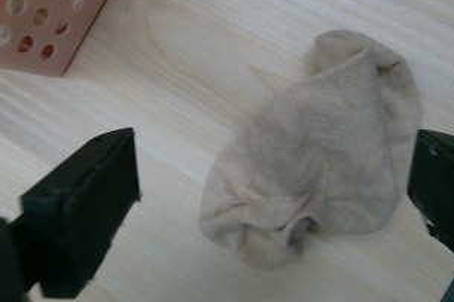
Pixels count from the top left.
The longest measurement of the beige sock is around 133 millimeters.
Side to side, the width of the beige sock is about 82 millimeters.
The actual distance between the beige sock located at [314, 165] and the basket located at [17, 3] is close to 150 millimeters.
